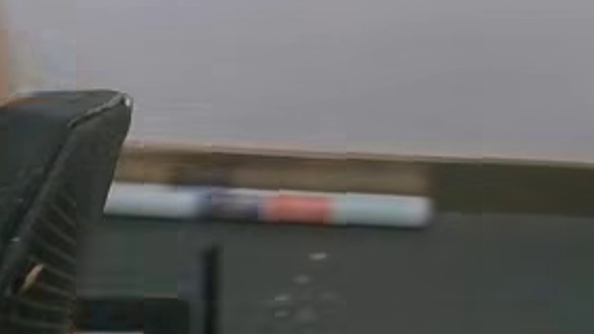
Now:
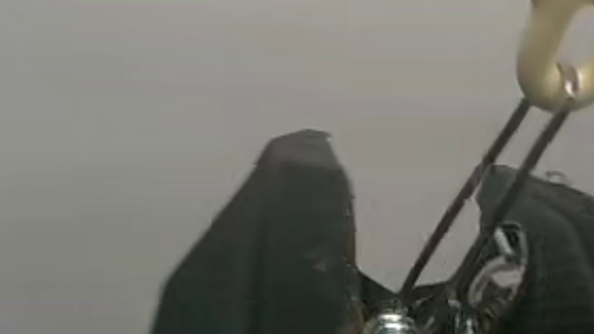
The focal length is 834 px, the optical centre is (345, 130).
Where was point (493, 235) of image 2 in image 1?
on the gripper
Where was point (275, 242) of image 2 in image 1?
on the gripper
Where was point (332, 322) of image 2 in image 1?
on the gripper
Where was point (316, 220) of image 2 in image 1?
on the gripper
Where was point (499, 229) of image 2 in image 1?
on the gripper
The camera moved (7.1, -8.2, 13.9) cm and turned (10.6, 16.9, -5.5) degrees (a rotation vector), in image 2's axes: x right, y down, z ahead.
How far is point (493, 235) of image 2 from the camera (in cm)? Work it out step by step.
Same point in image 1: it moves with the camera, so can't triangulate
Depth ~ 10.1 cm
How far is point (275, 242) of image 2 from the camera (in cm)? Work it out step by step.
Same point in image 1: it moves with the camera, so can't triangulate
Depth ~ 7.4 cm
